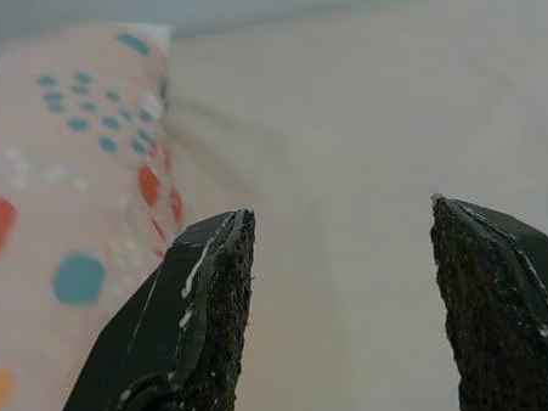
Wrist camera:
Of the two, the surface at (x=88, y=51) and the surface at (x=458, y=311), which one is farther back?
Answer:
The surface at (x=88, y=51)
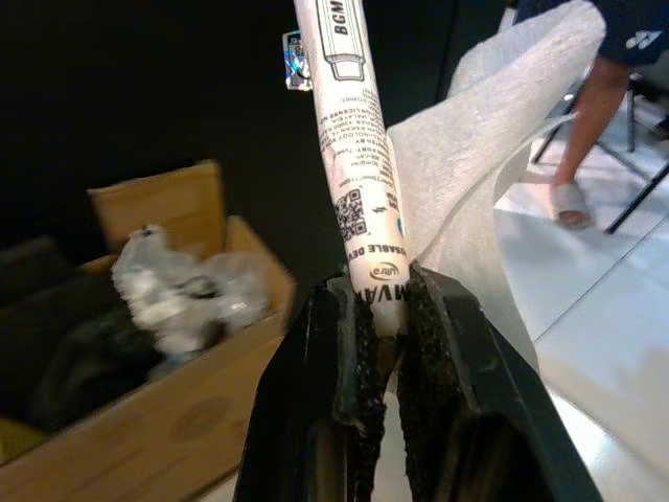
Of the two, the surface at (x=147, y=286) and the surface at (x=306, y=346), which one is farther back?
Answer:
The surface at (x=147, y=286)
